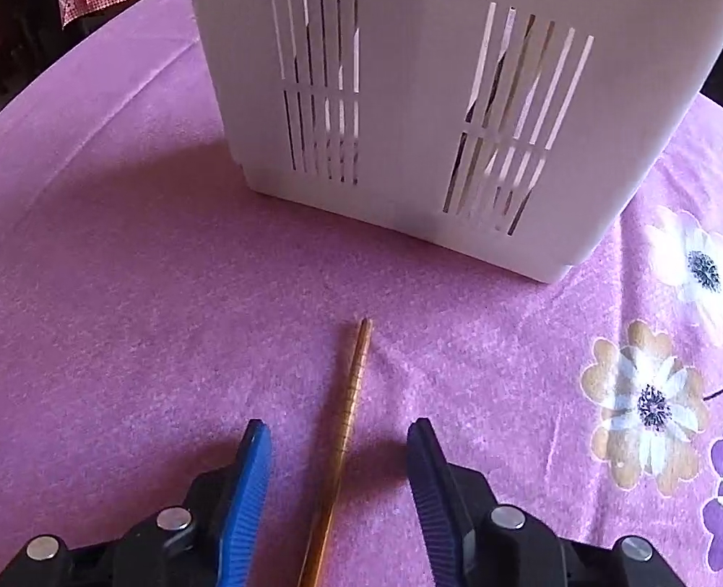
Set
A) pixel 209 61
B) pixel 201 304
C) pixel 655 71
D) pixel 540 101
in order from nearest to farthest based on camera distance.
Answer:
pixel 655 71, pixel 540 101, pixel 209 61, pixel 201 304

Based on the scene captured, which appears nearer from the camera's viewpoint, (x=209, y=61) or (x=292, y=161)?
(x=209, y=61)

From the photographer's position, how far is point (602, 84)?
0.272ft

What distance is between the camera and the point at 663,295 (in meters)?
0.16

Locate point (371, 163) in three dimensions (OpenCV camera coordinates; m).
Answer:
(0.003, -0.041, 0.136)

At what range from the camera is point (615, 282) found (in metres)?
0.16

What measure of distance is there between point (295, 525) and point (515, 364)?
8.6 cm

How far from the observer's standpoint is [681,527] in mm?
109

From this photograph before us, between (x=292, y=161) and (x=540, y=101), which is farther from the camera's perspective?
(x=292, y=161)

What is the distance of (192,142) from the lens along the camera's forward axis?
0.19 m

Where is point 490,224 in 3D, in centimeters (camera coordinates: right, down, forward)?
(4.2, -2.3, 14.0)

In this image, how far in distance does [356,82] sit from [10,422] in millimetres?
163

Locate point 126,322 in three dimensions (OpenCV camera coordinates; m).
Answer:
(-0.084, 0.009, 0.143)

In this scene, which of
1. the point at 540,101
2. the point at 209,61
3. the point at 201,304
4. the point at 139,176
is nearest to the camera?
the point at 540,101

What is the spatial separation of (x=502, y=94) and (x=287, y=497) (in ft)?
0.40

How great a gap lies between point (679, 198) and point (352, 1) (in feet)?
0.65

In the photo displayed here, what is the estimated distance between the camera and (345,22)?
0.311ft

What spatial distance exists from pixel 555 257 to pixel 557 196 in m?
0.03

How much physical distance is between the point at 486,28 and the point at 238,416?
12.5 cm

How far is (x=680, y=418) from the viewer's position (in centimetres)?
13.0

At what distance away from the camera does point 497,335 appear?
14.5 cm

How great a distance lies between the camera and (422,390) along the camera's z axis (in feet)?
0.44
